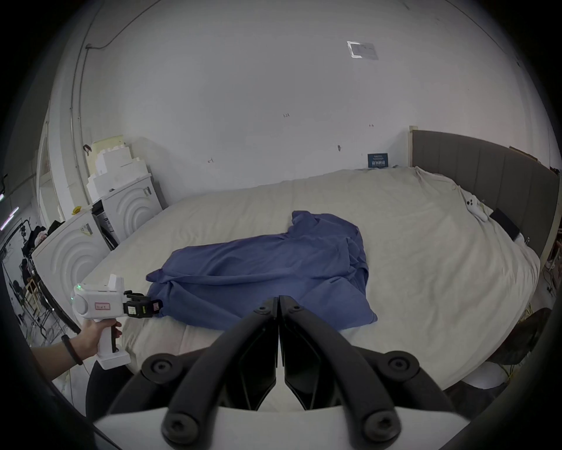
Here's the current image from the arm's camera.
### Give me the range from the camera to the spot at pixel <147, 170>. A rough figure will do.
46 inches

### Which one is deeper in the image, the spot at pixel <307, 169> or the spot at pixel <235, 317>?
the spot at pixel <307, 169>

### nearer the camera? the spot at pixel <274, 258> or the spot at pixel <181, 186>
the spot at pixel <274, 258>

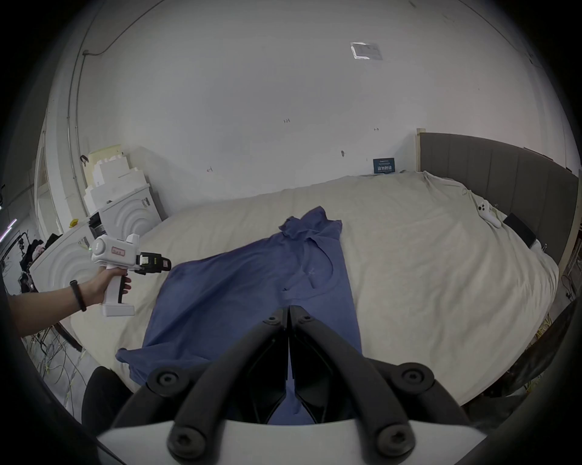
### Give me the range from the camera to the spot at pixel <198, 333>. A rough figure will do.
11 inches

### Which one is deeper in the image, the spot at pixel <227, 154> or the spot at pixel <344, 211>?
the spot at pixel <227, 154>

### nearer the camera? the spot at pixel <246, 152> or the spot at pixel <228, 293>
the spot at pixel <228, 293>

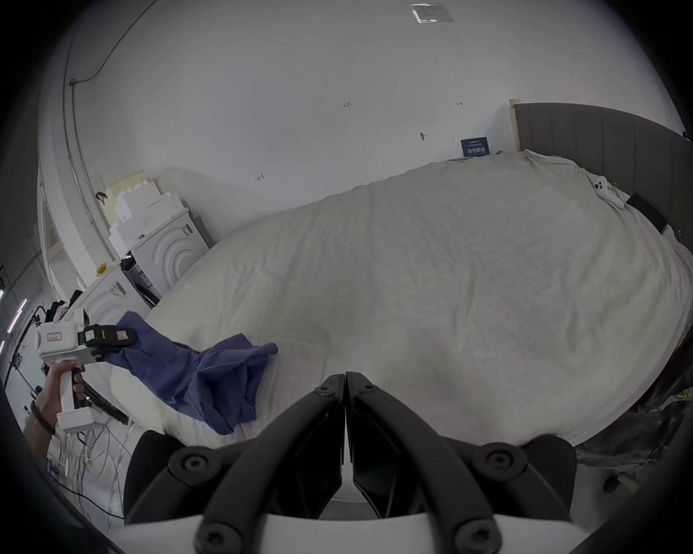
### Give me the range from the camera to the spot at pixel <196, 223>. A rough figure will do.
55 inches

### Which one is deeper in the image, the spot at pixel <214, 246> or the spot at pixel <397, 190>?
the spot at pixel <214, 246>

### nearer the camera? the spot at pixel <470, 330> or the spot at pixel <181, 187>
the spot at pixel <470, 330>

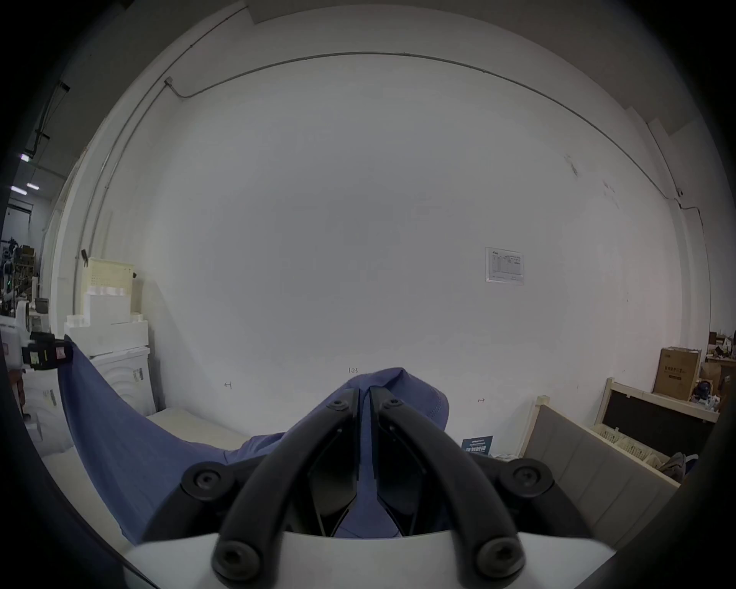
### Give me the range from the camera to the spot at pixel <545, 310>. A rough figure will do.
35 inches

